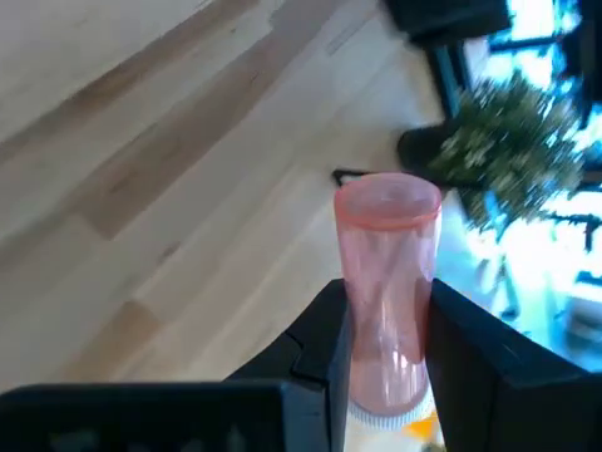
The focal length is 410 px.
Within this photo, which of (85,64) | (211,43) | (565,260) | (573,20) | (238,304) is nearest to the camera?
(573,20)

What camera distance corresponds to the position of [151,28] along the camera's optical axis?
0.311 meters

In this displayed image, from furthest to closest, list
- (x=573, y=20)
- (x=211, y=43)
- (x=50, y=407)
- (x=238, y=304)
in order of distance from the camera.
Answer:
(x=238, y=304) > (x=211, y=43) > (x=573, y=20) > (x=50, y=407)

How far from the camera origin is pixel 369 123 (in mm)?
494

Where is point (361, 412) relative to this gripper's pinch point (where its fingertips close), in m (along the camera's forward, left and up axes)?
(0.002, 0.007, -0.032)

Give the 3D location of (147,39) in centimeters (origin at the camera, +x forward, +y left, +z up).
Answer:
(31.1, 11.1, 13.6)

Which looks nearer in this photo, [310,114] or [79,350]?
[79,350]

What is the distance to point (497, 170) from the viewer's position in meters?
0.395

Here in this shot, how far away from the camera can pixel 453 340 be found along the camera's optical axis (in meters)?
0.074

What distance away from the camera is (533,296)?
352.6 centimetres

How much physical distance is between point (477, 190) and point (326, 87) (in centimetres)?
19.4

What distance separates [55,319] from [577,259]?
4.920m

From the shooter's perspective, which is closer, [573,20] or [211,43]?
[573,20]

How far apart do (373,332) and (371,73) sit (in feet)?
1.457

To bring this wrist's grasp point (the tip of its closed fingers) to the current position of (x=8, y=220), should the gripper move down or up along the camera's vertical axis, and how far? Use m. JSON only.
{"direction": "up", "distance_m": 0.022}

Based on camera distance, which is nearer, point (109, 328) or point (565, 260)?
point (109, 328)

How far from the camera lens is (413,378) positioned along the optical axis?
101mm

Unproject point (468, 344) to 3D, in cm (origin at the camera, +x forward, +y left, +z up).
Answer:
(6.7, -2.9, -2.0)

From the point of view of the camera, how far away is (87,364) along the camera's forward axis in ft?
1.051

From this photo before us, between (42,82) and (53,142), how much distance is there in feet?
0.122

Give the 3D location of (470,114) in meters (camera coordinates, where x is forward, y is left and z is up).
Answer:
(0.414, -0.181, 0.118)

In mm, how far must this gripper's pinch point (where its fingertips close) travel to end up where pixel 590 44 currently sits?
146

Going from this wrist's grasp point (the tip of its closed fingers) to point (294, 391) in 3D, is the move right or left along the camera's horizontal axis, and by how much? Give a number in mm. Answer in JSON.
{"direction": "left", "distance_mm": 24}

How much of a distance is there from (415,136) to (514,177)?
6.03 inches

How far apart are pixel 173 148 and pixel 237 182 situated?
0.218 ft

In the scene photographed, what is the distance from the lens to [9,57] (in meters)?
0.262

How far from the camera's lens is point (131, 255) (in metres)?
0.329
